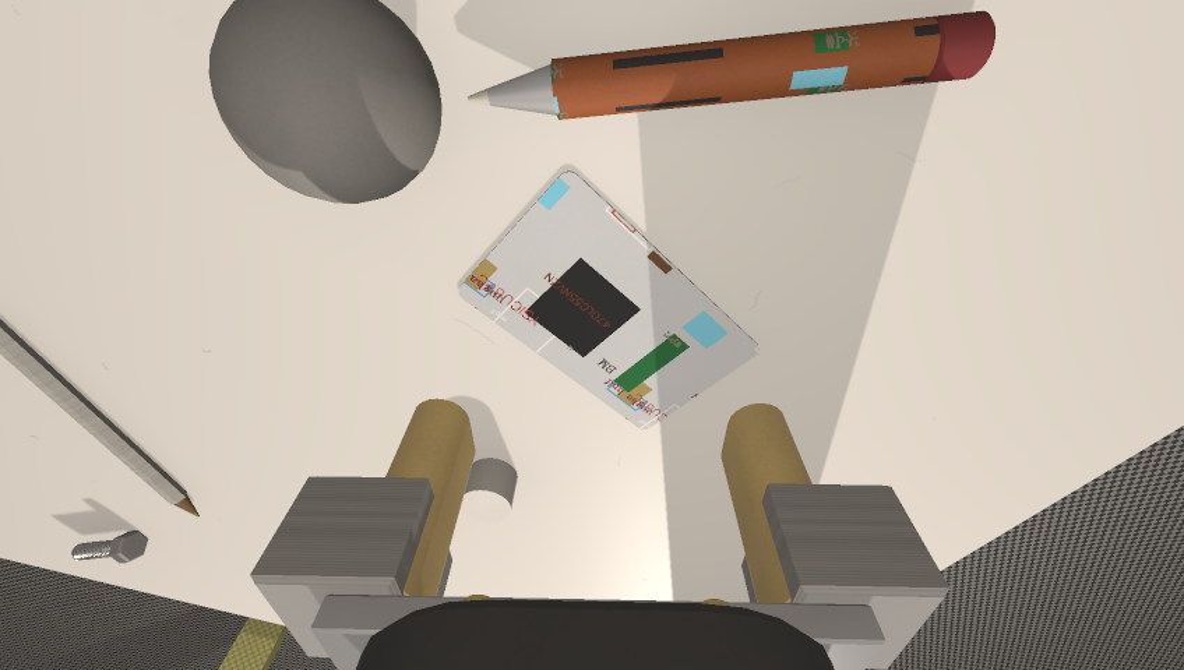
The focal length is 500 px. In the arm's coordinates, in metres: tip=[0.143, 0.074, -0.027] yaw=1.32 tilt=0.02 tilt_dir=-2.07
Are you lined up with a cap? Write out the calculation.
Cap: pixel (489, 490)
Where the gripper would land: (602, 331)
Gap right in the picture ≈ -0.042 m
Gap up in the picture ≈ -0.063 m
Picture right, in the arm's axes = (cos(yaw), sin(yaw)) = (cos(1.32), sin(1.32)) = (0.248, 0.969)
Picture up, in the arm's axes = (-sin(yaw), cos(yaw)) = (-0.969, 0.248)
Move = gap right · picture right + gap up · picture up = -0.042 · (0.248, 0.969) + (-0.063) · (-0.969, 0.248) = (0.051, -0.056) m
Goal = tip + move = (0.143, 0.074) + (0.051, -0.056) = (0.194, 0.018) m
Distance to move = √(0.051² + (-0.056)²) = 0.076 m
Lined up (within 0.02 m)? 0.076 ≥ 0.02, so no
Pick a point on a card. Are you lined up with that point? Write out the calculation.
Card: pixel (606, 306)
Where the gripper would land: (602, 331)
Gap right in the picture ≈ 0.001 m
Gap up in the picture ≈ 0.009 m
Picture right, in the arm's axes = (cos(yaw), sin(yaw)) = (cos(1.32), sin(1.32)) = (0.248, 0.969)
Picture up, in the arm's axes = (-sin(yaw), cos(yaw)) = (-0.969, 0.248)
Move = gap right · picture right + gap up · picture up = 0.001 · (0.248, 0.969) + 0.009 · (-0.969, 0.248) = (-0.008, 0.003) m
Goal = tip + move = (0.143, 0.074) + (-0.008, 0.003) = (0.135, 0.077) m
Distance to move = √((-0.008)² + 0.003²) = 0.009 m
Lined up (within 0.02 m)? 0.009 < 0.02, so yes
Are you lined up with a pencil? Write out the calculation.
Pencil: pixel (90, 418)
Where the gripper would land: (602, 331)
Gap right in the picture ≈ -0.195 m
Gap up in the picture ≈ -0.042 m
Picture right, in the arm's axes = (cos(yaw), sin(yaw)) = (cos(1.32), sin(1.32)) = (0.248, 0.969)
Picture up, in the arm's axes = (-sin(yaw), cos(yaw)) = (-0.969, 0.248)
Move = gap right · picture right + gap up · picture up = -0.195 · (0.248, 0.969) + (-0.042) · (-0.969, 0.248) = (-0.008, -0.199) m
Goal = tip + move = (0.143, 0.074) + (-0.008, -0.199) = (0.135, -0.125) m
Distance to move = √((-0.008)² + (-0.199)²) = 0.199 m
Lined up (within 0.02 m)? 0.199 ≥ 0.02, so no
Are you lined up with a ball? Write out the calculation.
Ball: pixel (327, 95)
Where the gripper would land: (602, 331)
Gap right in the picture ≈ -0.048 m
Gap up in the picture ≈ 0.076 m
Picture right, in the arm's axes = (cos(yaw), sin(yaw)) = (cos(1.32), sin(1.32)) = (0.248, 0.969)
Picture up, in the arm's axes = (-sin(yaw), cos(yaw)) = (-0.969, 0.248)
Move = gap right · picture right + gap up · picture up = -0.048 · (0.248, 0.969) + 0.076 · (-0.969, 0.248) = (-0.086, -0.028) m
Goal = tip + move = (0.143, 0.074) + (-0.086, -0.028) = (0.057, 0.046) m
Distance to move = √((-0.086)² + (-0.028)²) = 0.090 m
Lined up (within 0.02 m)? 0.090 ≥ 0.02, so no
